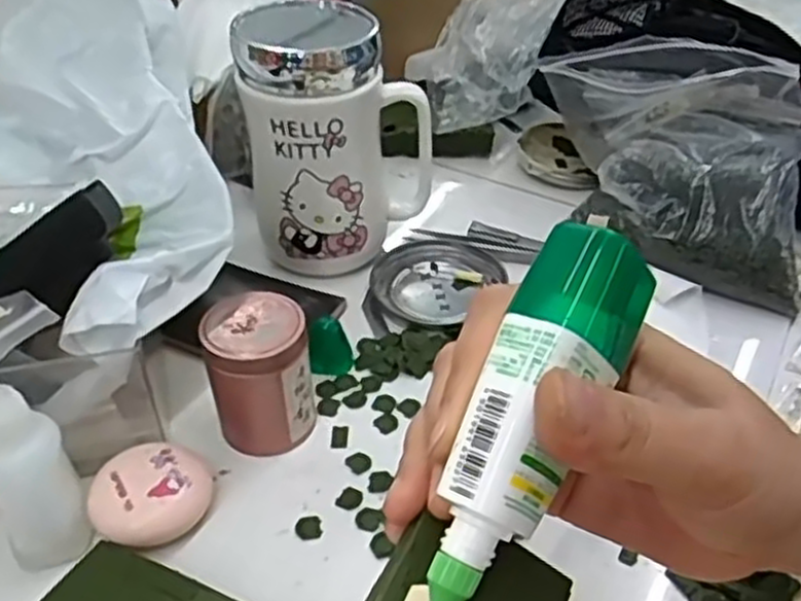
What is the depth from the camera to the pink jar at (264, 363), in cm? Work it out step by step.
Edge pixels: (243, 292), (281, 454)
True size across the line of sight ≈ 7.6 cm
Apparent size = sqrt((281 - 243)^2 + (454 - 292)^2) = 166 px
Focal length ≈ 790 px
Distance from the camera = focal length * true size / apparent size = 790 * 7.6 / 166 = 36.2 cm
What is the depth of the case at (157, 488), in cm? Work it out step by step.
Edge pixels: (87, 494), (213, 494)
True size across the line of sight ≈ 5.4 cm
Apparent size = 213 - 87 = 126 px
Distance from the camera = focal length * true size / apparent size = 790 * 5.4 / 126 = 33.9 cm
